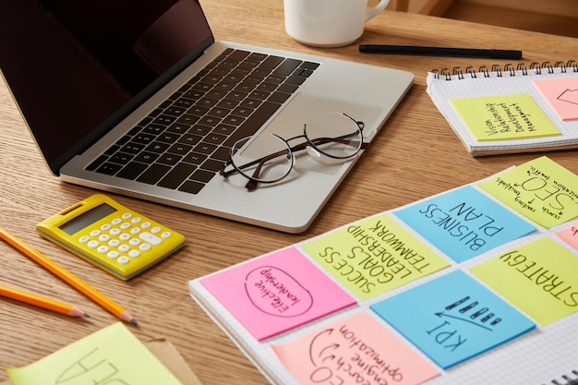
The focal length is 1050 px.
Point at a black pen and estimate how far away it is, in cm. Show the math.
Position in the image: (440, 52)
Endpoints: (359, 48), (520, 54)
Size in pixels = sqrt((520 - 359)^2 + (54 - 48)^2) = 161 px
Physical size ≈ 15.4 cm
Depth = focal length * physical size / size in pixels = 1050 * 15.4 / 161 = 100.4 cm
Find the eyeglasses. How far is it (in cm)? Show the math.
Position in the image: (281, 152)
Endpoints: (220, 173), (364, 126)
Size in pixels = sqrt((364 - 220)^2 + (173 - 126)^2) = 151 px
Physical size ≈ 11.9 cm
Depth = focal length * physical size / size in pixels = 1050 * 11.9 / 151 = 82.7 cm
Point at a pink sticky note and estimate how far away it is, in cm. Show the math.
Position in the image: (276, 292)
Endpoints: (202, 284), (354, 299)
Size in pixels = sqrt((354 - 202)^2 + (299 - 284)^2) = 153 px
Physical size ≈ 10.0 cm
Depth = focal length * physical size / size in pixels = 1050 * 10.0 / 153 = 68.6 cm
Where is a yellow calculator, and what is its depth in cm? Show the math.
Position in the image: (112, 236)
Endpoints: (38, 223), (178, 247)
Size in pixels = sqrt((178 - 38)^2 + (247 - 223)^2) = 142 px
Physical size ≈ 10.0 cm
Depth = focal length * physical size / size in pixels = 1050 * 10.0 / 142 = 73.9 cm
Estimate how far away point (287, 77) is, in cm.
94.7
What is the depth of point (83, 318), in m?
0.68
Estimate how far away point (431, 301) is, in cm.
68.0
